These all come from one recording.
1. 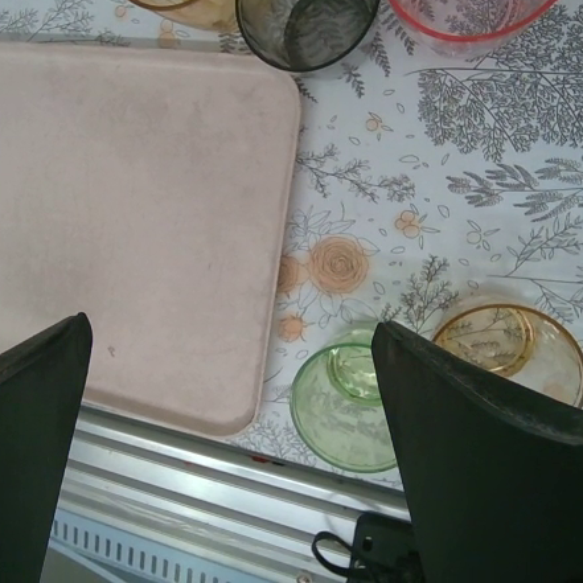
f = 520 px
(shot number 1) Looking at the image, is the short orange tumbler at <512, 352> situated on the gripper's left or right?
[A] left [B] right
B
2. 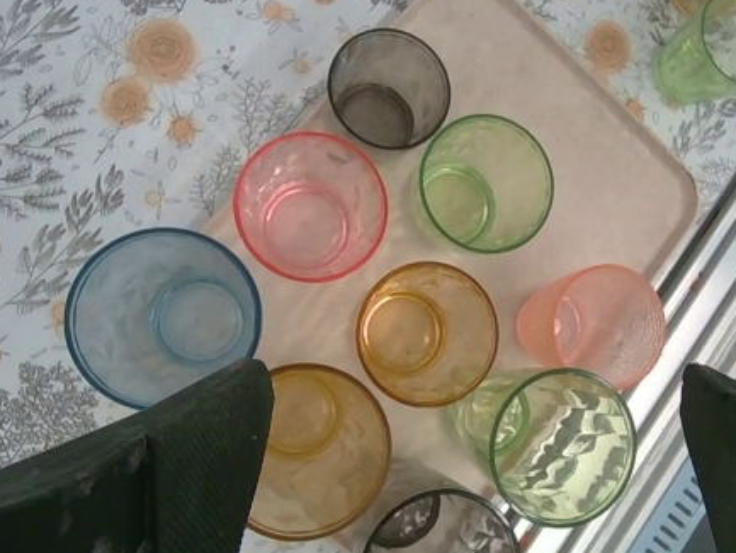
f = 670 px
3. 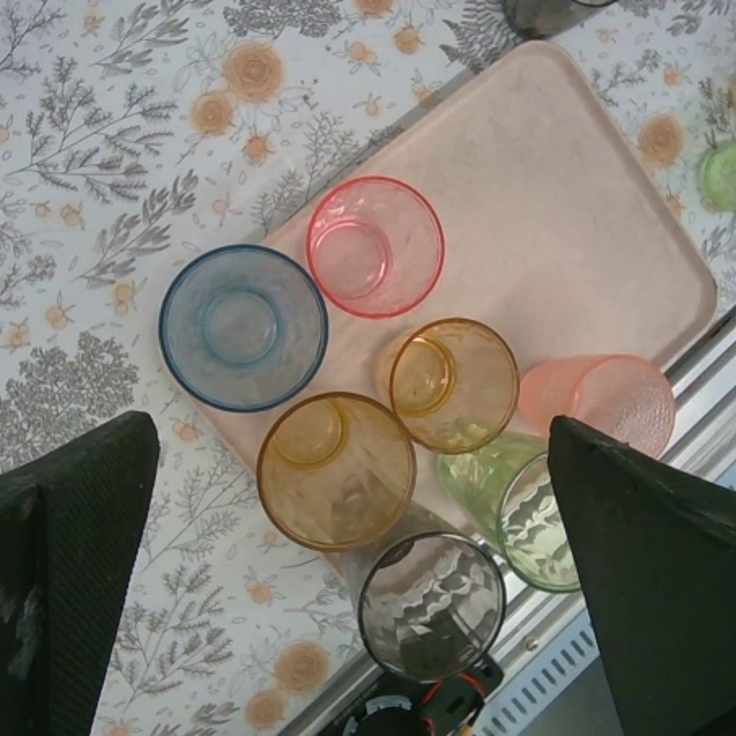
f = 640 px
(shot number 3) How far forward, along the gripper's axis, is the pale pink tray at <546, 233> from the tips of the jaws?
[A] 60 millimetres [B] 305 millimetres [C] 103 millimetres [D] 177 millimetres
B
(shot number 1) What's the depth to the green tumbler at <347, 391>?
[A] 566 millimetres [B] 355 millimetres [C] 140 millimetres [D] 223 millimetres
B
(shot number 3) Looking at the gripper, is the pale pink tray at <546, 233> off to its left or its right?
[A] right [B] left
A
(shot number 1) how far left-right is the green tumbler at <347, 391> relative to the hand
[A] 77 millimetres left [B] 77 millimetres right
B
